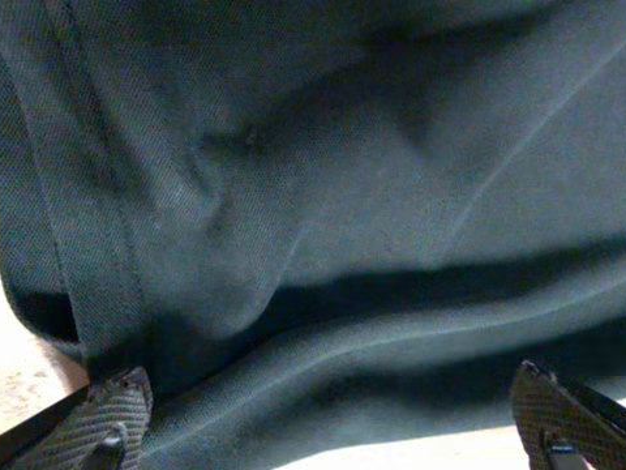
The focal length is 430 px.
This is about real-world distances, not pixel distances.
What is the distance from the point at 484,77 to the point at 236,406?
0.460 feet

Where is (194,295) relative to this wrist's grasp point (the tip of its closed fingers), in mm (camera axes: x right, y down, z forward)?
(-42, -14, 44)

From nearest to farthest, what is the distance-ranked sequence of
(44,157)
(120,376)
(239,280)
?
(120,376) < (44,157) < (239,280)

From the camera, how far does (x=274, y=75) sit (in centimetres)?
12.8

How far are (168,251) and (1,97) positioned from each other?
5.9cm

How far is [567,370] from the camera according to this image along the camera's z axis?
19.6 cm

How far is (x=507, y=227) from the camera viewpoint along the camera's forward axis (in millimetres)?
165

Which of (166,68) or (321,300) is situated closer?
(166,68)

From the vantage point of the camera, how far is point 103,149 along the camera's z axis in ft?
0.397

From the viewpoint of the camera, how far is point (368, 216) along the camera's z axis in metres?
0.146

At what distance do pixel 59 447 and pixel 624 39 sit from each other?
199 millimetres

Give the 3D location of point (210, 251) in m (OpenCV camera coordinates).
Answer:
(-0.032, 0.005, 0.136)

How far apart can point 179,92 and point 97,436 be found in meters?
0.089

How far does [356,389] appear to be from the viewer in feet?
0.557

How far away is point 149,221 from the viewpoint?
5.09 inches

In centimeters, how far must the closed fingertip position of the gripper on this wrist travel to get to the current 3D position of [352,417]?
8.4

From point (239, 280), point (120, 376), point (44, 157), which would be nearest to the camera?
point (120, 376)

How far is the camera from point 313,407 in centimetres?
16.6

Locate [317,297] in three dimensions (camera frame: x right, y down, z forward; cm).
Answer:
(0.2, 2.3, 15.6)

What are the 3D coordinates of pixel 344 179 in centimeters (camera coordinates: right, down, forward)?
(1.1, -1.8, 13.9)

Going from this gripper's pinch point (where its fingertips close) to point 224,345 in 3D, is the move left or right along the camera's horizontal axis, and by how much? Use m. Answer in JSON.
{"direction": "left", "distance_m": 0.034}

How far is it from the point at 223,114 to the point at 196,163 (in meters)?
0.017

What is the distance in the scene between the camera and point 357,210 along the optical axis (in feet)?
0.474

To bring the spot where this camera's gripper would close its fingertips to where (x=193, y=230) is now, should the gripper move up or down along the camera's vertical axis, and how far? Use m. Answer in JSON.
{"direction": "up", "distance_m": 0.035}

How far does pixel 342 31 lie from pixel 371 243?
0.228 feet

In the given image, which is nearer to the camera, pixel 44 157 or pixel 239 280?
pixel 44 157
